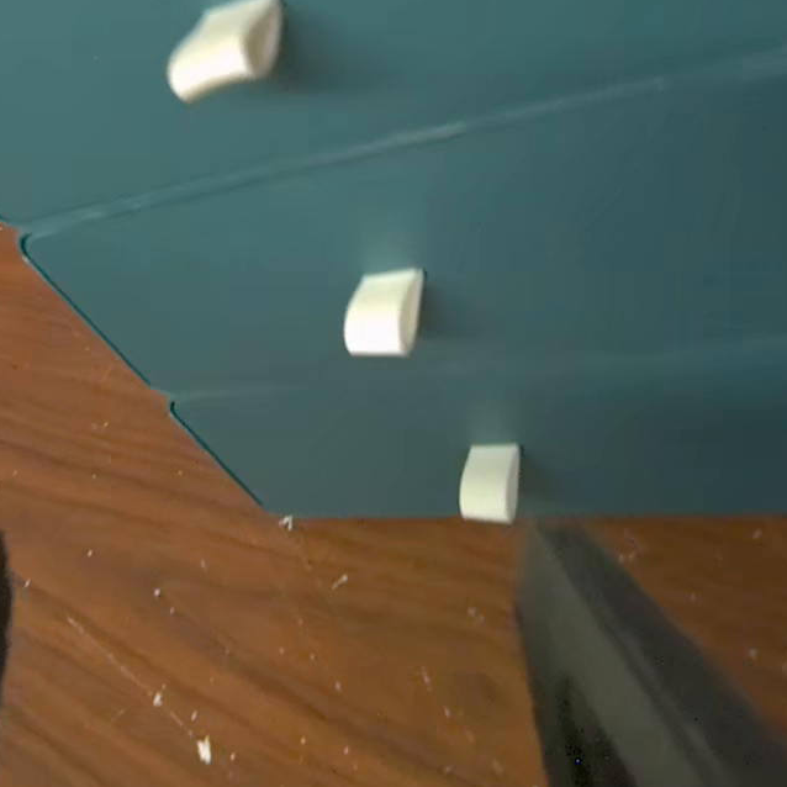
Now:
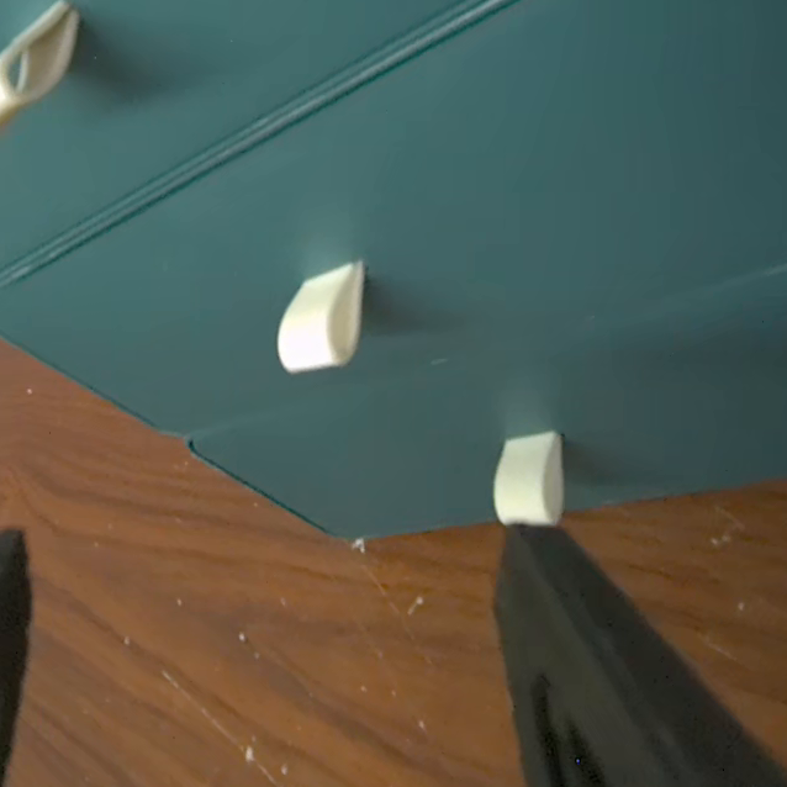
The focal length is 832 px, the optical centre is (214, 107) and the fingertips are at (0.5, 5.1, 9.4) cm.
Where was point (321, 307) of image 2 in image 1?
[390, 302]
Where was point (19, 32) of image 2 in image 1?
[219, 8]
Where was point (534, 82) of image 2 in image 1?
[632, 166]
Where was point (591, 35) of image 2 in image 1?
[694, 142]
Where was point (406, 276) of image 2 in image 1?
[456, 290]
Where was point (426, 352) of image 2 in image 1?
[443, 358]
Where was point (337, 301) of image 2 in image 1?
[403, 300]
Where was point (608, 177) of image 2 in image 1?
[657, 250]
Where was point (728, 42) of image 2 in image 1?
out of view
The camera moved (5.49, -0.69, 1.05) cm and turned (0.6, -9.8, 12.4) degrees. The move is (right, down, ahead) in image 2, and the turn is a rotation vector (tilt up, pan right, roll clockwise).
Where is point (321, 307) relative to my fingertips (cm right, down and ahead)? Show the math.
In image 1: (390, 302)
Lens distortion: small
Corrected for the turn = (390, 302) rotated by (-0.6, 9.8, -12.4) degrees = (588, 262)
Parallax in x = 588 - 321 = 267 px
Pixels from centre = 588 - 214 = 374 px
Depth = (focal length × move right - pixels from centre × move ahead) / parallax = (832 × 5.49 - 374 × 1.05) / 267 = (4567.68 - 392.7) / 267 = 4174.98 / 267 = 15.6 cm
Right of the camera ≈ 2.0 cm
Down from the camera ≈ 3.5 cm
From the fingertips = (right, down, depth) - fingertips = (2.0, 3.5, 15.6) - (0.5, 5.1, 9.4) = (1.5, -1.6, 6.2) cm
Is that point where the fingertips would close? no
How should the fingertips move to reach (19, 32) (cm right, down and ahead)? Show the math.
In image 1: (219, 8)
Lens distortion: small
Corrected for the turn = (219, 8) rotated by (-0.6, 9.8, -12.4) degrees = (341, 1)
Parallax in x = 341 - 19 = 322 px
Pixels from centre = 341 - 214 = 127 px
Depth = (focal length × move right - pixels from centre × move ahead) / parallax = (832 × 5.49 - 127 × 1.05) / 322 = (4567.68 - 133.35) / 322 = 4434.33 / 322 = 13.8 cm
Right of the camera = (x - centre x) × depth / focal length = (19 - 214) × 13.8 / 832 = -3.2 cm
Down from the camera = (y - centre y) × depth / focal length = (32 - 107) × 13.8 / 832 = -1.2 cm
From the fingertips = (right, down, depth) - fingertips = (-3.2, -1.2, 13.8) - (0.5, 5.1, 9.4) = (-3.7, -6.3, 4.4) cm
Is that point where the fingertips would close? no
